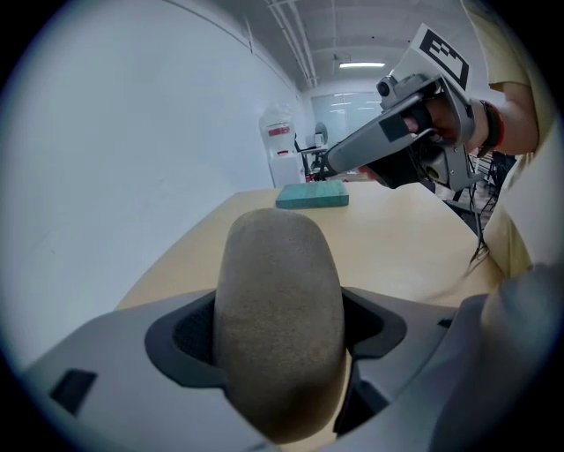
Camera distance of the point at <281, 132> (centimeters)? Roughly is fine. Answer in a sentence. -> That's 112 centimeters.
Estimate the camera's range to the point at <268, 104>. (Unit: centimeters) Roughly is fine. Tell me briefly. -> About 125 centimeters from the camera.
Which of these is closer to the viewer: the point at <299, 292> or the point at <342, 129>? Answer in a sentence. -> The point at <299, 292> is nearer the lens.
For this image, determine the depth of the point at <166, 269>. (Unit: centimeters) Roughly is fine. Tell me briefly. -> About 34 centimeters.
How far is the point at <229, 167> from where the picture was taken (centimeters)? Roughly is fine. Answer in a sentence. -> I'd say 78 centimeters.
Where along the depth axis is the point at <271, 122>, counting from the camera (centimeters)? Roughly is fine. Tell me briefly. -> Roughly 107 centimeters.
